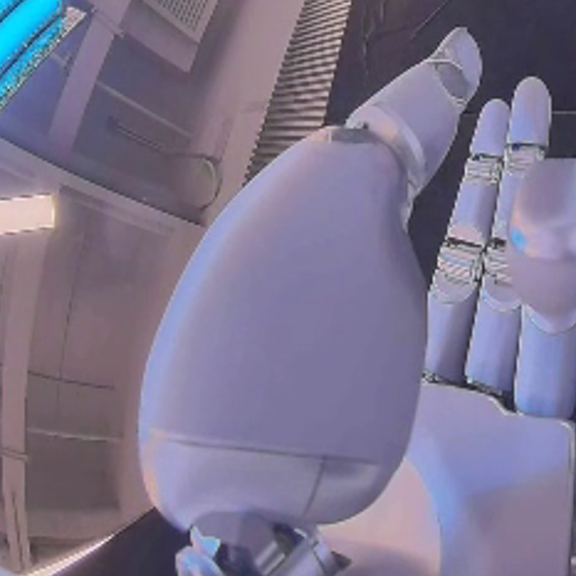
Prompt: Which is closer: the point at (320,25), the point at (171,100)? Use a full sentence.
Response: Depth-wise, of the point at (320,25) and the point at (171,100), the nearer is the point at (320,25).

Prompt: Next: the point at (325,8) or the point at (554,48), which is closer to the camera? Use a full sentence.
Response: Between the point at (554,48) and the point at (325,8), the nearer to the camera turns out to be the point at (554,48).

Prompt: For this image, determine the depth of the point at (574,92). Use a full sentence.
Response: In camera coordinates, the point at (574,92) has a depth of 18.1 in.

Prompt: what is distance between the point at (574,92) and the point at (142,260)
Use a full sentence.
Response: The 3D distance between the point at (574,92) and the point at (142,260) comes to 70.8 in.

